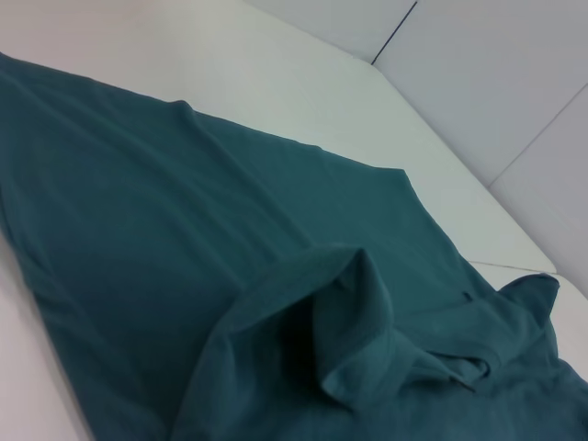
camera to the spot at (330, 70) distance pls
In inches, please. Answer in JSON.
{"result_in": 37.7}
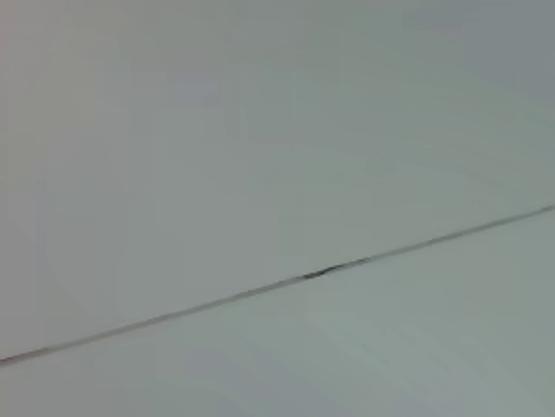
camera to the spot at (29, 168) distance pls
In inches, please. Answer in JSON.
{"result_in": 16.2}
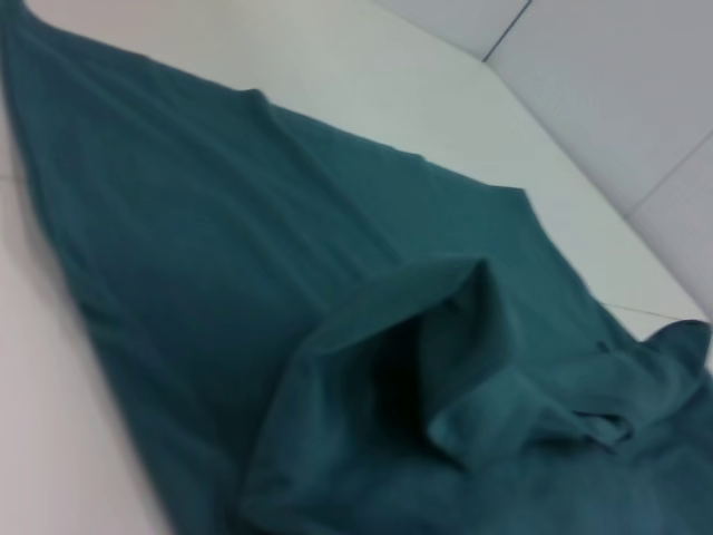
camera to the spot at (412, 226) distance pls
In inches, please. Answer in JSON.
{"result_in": 21.0}
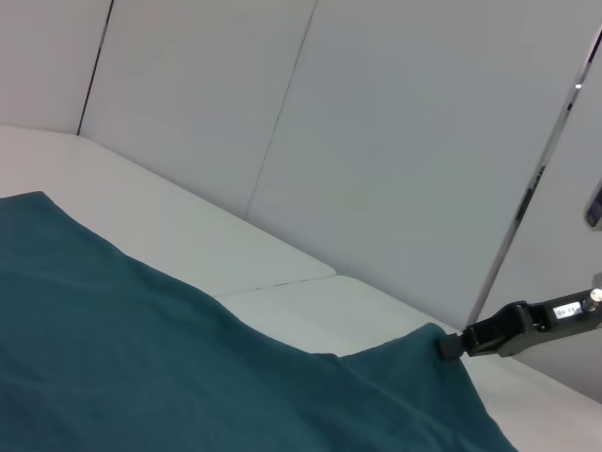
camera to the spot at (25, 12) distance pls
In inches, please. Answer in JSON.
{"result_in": 39.2}
